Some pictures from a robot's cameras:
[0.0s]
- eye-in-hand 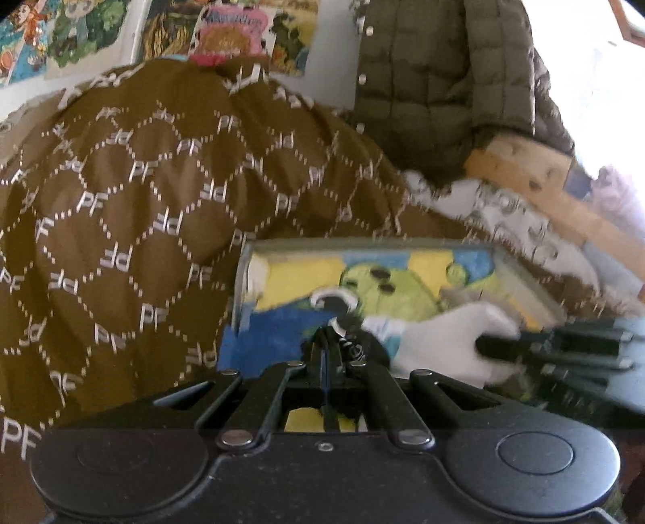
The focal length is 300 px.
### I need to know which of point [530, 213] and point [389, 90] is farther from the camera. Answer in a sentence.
That's point [389, 90].

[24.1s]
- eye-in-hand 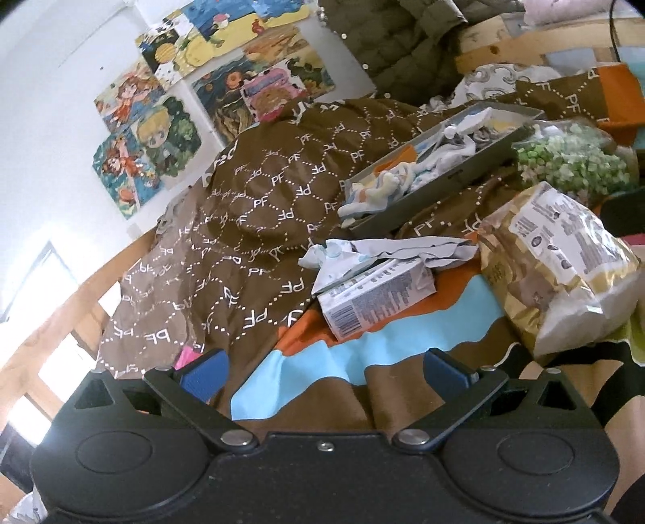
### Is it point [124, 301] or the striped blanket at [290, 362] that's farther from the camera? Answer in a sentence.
It would be point [124, 301].

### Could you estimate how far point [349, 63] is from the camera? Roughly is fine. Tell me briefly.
Close to 106 cm.

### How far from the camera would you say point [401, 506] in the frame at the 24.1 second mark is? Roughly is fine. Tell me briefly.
Around 4 cm.

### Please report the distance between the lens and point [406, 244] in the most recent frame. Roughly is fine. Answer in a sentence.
I'd say 33 cm.

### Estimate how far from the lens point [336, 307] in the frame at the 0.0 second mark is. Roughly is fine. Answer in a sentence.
Point [336, 307] in the frame at the 0.0 second mark sits about 31 cm away.

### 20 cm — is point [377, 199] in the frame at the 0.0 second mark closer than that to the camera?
no

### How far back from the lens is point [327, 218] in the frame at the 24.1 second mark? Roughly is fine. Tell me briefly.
Somewhere near 59 cm.

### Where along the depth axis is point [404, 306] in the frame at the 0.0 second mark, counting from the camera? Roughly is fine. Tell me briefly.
Roughly 32 cm from the viewpoint.

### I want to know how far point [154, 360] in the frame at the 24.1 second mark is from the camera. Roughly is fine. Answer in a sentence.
It's roughly 27 cm from the lens.

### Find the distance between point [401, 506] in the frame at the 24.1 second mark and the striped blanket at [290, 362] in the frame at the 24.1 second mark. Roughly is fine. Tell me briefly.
Around 21 cm, point to point.

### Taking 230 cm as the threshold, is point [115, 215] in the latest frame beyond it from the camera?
no

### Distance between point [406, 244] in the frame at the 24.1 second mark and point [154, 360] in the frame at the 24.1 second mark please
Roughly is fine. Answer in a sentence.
I'd say 30 cm.

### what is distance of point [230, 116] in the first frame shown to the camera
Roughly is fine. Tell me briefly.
37 cm or so.

